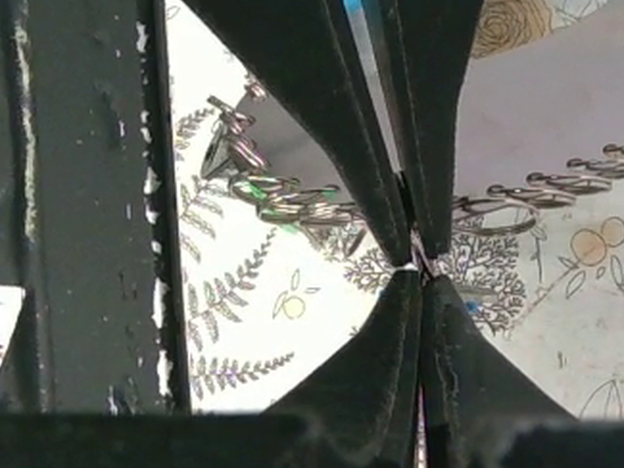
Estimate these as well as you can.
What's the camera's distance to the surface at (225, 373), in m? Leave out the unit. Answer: 0.26
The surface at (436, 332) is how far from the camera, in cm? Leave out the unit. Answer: 11
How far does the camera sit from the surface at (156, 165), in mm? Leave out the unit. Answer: 267
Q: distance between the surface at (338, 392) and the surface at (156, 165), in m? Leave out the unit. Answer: 0.19
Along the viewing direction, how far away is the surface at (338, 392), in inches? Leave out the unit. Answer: 3
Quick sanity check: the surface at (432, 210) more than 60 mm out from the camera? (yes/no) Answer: Yes
